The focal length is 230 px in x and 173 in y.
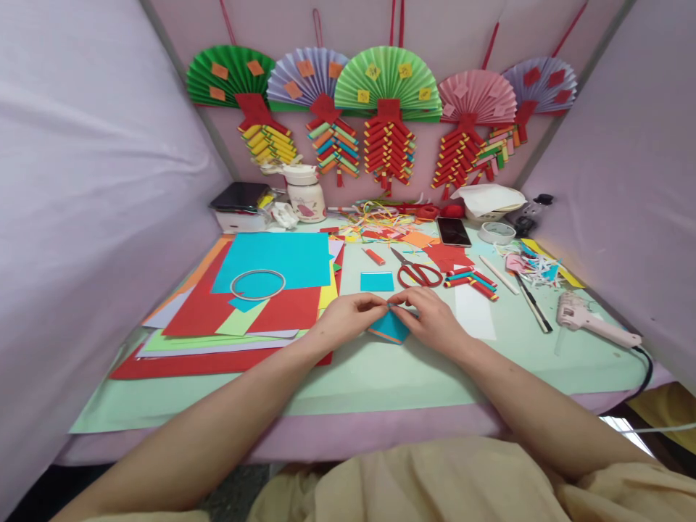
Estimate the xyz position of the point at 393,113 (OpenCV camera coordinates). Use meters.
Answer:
(0.090, -0.382, 0.443)

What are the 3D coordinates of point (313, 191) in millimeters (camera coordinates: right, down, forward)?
(-77, -221, 577)

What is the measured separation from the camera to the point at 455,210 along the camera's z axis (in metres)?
0.600

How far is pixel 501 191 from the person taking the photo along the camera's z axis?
0.558 meters

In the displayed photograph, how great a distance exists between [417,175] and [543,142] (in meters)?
0.324

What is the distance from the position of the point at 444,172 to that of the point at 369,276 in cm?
41.4

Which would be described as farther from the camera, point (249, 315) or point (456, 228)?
point (456, 228)

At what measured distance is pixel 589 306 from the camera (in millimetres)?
371

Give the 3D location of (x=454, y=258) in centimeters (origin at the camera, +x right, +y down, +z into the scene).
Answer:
(24.4, -0.8, 49.8)

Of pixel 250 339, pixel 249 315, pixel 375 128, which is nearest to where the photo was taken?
pixel 250 339

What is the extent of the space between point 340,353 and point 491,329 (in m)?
0.246

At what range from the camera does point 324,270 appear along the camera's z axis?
1.549 feet

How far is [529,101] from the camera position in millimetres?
417

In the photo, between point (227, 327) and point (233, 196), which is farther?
point (233, 196)

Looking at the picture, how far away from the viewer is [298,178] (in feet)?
1.790

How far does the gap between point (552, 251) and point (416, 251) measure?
328 millimetres

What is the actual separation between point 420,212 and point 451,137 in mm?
231

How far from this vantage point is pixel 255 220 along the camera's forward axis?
0.576 m

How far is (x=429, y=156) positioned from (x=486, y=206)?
226 mm

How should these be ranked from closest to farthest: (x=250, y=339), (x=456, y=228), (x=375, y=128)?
1. (x=250, y=339)
2. (x=375, y=128)
3. (x=456, y=228)

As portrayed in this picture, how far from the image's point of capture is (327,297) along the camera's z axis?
42.0 centimetres

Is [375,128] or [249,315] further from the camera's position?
[375,128]

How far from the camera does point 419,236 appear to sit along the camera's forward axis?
0.570 metres
